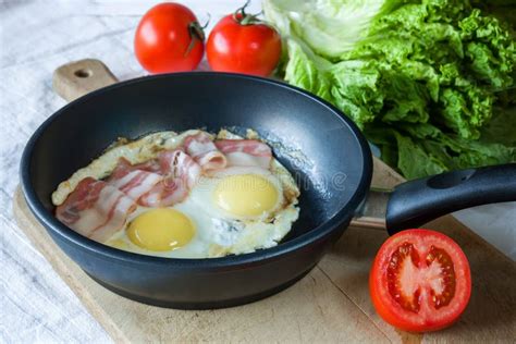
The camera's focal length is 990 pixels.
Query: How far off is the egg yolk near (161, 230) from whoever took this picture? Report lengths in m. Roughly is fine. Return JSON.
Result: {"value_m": 0.65}
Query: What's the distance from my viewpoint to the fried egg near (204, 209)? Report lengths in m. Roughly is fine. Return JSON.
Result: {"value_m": 0.68}
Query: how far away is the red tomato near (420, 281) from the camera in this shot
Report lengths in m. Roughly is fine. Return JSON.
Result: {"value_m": 0.61}
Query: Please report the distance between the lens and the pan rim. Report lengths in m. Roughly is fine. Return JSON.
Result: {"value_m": 0.57}
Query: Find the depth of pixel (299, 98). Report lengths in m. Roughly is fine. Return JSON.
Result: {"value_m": 0.73}
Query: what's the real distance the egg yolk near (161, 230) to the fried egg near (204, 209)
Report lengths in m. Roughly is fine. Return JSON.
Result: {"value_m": 0.04}
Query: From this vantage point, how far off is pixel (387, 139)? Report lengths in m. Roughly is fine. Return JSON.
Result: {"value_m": 0.81}
